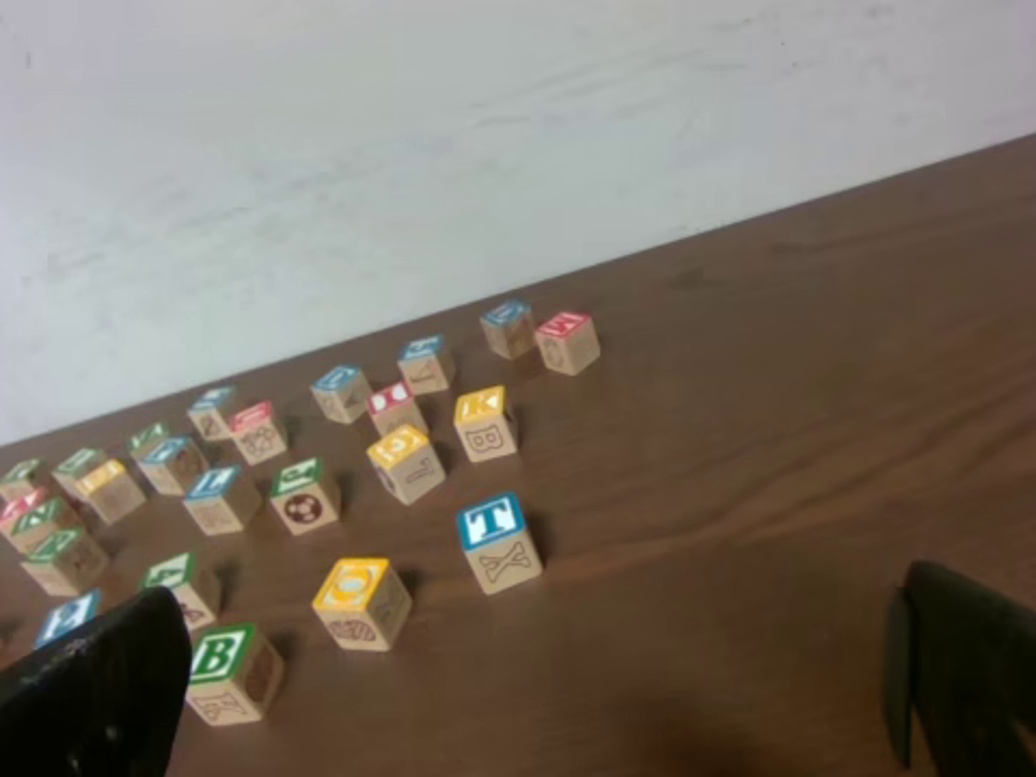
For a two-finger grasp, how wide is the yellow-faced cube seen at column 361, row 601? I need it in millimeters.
45 mm
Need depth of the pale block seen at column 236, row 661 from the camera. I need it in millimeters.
302 mm
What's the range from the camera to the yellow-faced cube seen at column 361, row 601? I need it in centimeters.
31 cm
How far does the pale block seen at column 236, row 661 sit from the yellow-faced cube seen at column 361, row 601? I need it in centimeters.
6 cm
